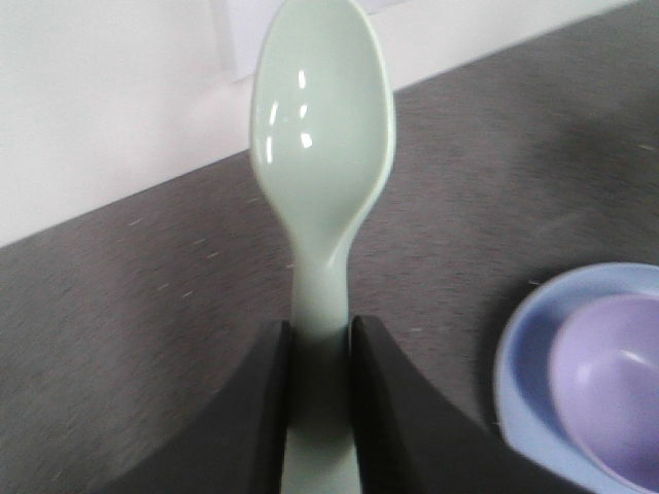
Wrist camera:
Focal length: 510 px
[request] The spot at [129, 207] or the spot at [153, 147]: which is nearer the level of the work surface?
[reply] The spot at [129, 207]
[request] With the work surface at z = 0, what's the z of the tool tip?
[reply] 11.5 inches
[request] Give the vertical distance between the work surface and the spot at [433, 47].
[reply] 1.3 inches
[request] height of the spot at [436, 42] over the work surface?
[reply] 1.5 inches
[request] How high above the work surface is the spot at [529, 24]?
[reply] 0.7 inches
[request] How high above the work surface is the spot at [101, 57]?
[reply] 5.7 inches
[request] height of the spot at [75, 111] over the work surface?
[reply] 4.1 inches
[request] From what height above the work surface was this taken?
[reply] 16.1 inches
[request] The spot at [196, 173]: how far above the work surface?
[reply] 0.0 inches
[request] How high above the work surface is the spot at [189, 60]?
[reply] 4.6 inches
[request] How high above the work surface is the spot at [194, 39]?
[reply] 5.3 inches
